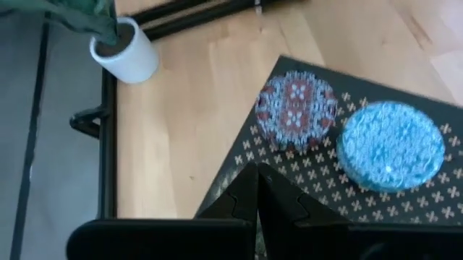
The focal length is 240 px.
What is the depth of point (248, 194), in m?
0.073
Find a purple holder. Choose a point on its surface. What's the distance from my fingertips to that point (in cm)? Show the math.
Where the fingertips would meet: pixel (255, 173), depth ≈ 11.0 cm
Purple holder: pixel (296, 108), depth ≈ 17.7 cm
Ahead = object depth - fingertip depth = 17.7 - 11.0 = 6.7 cm
Right of the fingertips ≈ 3.8 cm
Down from the fingertips ≈ -3.7 cm
Straight-line distance = √(ahead² + right² + down²) = √(6.7² + 3.8² + (-3.7)²) = 8.5 cm
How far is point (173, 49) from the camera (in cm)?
46.3
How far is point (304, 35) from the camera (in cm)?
40.9
